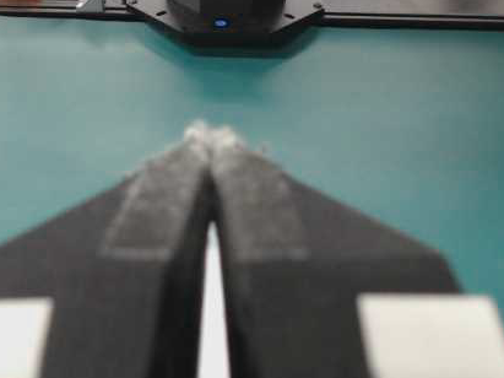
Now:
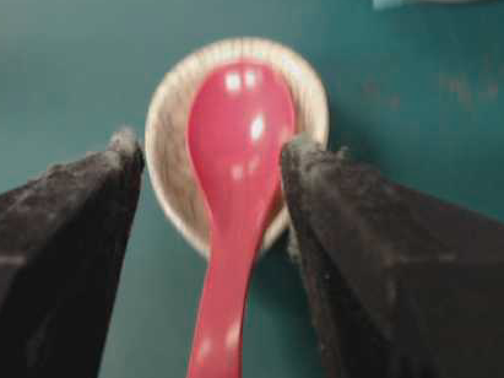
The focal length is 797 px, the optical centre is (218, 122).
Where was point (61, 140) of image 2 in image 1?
out of view
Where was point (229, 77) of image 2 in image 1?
out of view
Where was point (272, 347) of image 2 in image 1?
out of view
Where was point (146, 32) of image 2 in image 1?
out of view
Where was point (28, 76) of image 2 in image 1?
out of view
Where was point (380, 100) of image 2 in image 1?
out of view
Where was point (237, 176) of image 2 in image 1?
out of view
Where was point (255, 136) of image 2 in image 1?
out of view
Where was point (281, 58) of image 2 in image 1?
out of view
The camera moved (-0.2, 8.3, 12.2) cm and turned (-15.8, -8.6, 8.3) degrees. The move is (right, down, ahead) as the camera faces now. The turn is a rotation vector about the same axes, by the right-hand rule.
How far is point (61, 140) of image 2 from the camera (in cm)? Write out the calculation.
Match in image 1: out of view, so can't triangulate
Depth by eye ≈ 32.0 cm
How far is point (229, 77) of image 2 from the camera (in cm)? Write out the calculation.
Match in image 1: out of view, so can't triangulate
Depth by eye ≈ 29.1 cm
